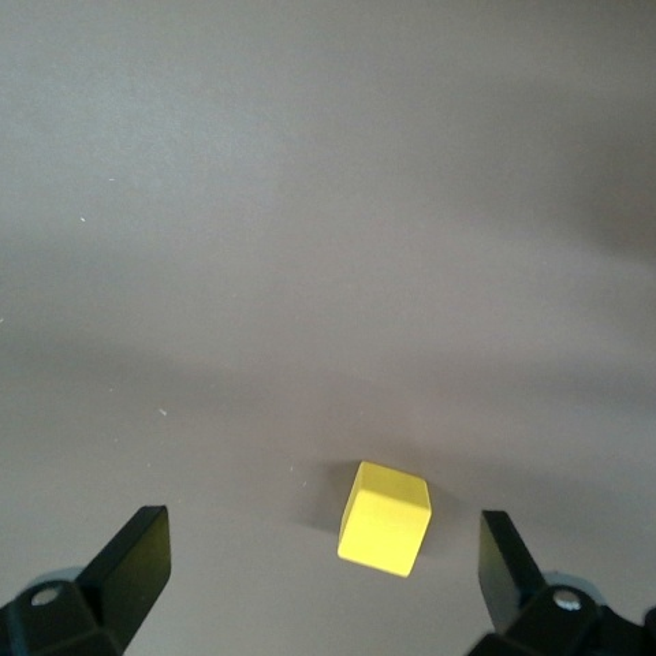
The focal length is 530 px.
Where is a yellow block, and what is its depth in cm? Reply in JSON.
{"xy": [386, 515], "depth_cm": 33.4}
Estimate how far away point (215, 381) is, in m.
0.375
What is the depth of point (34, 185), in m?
0.355
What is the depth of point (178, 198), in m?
0.353
